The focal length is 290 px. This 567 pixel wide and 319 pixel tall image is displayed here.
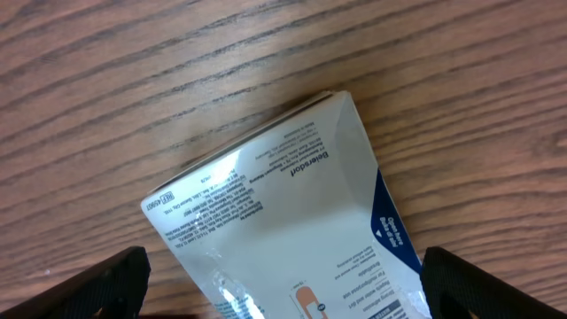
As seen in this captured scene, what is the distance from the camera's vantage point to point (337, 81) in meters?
0.124

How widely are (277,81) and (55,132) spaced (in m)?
0.103

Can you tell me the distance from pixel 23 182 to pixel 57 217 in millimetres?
22

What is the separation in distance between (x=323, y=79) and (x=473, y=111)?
6.9cm

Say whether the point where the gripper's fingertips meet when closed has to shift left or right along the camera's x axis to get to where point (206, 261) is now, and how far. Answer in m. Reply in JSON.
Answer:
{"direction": "left", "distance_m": 0.026}

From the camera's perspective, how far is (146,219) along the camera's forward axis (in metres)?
0.141

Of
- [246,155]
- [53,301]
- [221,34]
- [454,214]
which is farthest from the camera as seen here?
[454,214]

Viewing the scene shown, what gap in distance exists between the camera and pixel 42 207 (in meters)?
0.139

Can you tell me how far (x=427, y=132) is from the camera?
0.428 ft

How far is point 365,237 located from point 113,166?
0.115 meters

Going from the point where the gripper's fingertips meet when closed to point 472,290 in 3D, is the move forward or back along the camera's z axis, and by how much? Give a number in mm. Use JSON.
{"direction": "back", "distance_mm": 26}

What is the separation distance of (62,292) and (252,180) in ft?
0.182

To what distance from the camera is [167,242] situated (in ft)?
0.326

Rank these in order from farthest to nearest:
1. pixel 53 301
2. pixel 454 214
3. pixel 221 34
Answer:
pixel 454 214 > pixel 221 34 > pixel 53 301

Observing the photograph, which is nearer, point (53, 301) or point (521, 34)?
point (53, 301)

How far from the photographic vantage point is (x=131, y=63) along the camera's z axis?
12.1 centimetres

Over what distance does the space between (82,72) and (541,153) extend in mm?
211

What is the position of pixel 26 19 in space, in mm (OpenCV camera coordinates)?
(-104, -56, 116)

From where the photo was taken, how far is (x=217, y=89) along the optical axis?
0.409 feet

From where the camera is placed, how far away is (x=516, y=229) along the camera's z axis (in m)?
0.144

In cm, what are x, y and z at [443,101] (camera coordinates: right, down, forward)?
(7.2, -2.5, 12.7)

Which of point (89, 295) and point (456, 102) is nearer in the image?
point (89, 295)

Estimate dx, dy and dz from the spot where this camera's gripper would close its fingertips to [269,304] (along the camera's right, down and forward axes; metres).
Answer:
(-0.004, 0.020, 0.013)

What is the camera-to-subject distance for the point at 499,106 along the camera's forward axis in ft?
0.419

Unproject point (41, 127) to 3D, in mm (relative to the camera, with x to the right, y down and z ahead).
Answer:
(-108, -14, 128)

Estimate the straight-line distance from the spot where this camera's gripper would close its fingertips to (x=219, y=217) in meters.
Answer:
0.026
